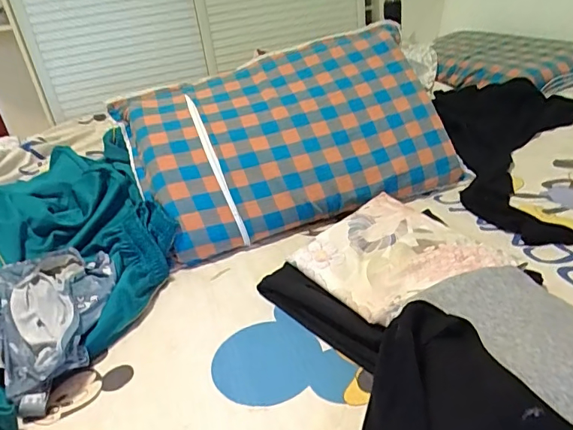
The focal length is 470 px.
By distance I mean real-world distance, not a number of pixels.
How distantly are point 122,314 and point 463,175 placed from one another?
707 mm

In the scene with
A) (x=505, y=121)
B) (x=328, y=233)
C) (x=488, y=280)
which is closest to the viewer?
(x=488, y=280)

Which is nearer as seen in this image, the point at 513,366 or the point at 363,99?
the point at 513,366

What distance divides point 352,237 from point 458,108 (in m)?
0.71

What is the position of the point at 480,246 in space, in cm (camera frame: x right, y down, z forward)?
(27.0, 4.4, 64.8)

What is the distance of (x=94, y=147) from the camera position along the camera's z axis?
1478 mm

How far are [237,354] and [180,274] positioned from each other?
21.7 cm

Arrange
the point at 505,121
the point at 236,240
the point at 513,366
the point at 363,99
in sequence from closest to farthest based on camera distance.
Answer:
1. the point at 513,366
2. the point at 236,240
3. the point at 363,99
4. the point at 505,121

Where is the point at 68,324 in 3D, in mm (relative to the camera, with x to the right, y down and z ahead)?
(-290, 146, 621)

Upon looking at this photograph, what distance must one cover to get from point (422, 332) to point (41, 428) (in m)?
0.45

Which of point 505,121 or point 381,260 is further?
point 505,121

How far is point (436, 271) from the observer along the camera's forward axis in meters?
0.61

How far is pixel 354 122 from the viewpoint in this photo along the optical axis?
0.94m

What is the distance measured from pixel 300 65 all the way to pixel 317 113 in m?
0.20

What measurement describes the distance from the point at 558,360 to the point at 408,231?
33.2 centimetres

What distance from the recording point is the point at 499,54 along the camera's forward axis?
1536mm

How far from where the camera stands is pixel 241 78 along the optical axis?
1.00 metres

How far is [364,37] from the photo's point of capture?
3.522ft

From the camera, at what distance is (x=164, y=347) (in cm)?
63.4

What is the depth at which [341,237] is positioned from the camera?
726mm

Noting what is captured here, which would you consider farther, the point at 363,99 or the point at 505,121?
the point at 505,121

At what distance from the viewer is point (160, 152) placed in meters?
0.83

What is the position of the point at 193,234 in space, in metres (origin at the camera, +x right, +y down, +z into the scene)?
(-0.158, 0.032, 0.789)
